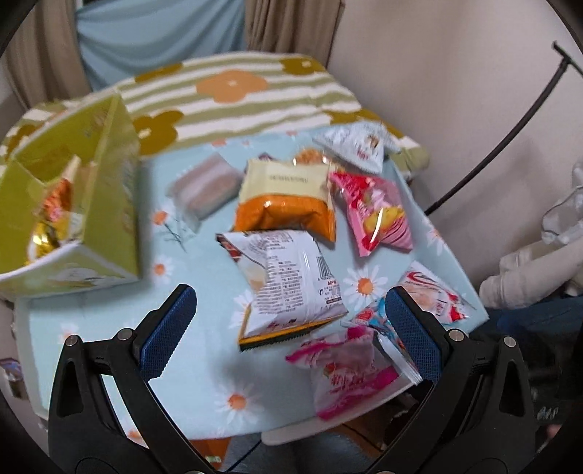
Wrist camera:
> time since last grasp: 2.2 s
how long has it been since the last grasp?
2.2 seconds
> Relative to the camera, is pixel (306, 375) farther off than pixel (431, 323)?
yep
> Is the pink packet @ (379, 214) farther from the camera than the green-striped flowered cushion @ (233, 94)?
nope
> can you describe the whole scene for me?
several wrapped packets in pink, red, orange and white are spread over a light blue cloth with a daisy pattern. a yellow-green open box sits on the left, and a striped flowery cushion runs along the back in front of some curtains. two black gripper fingers reach in from the bottom.
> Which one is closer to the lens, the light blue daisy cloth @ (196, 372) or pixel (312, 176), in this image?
light blue daisy cloth @ (196, 372)
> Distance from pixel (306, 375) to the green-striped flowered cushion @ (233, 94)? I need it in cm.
88.6
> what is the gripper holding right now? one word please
nothing
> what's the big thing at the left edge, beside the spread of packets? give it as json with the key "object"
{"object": "yellow-green open box"}
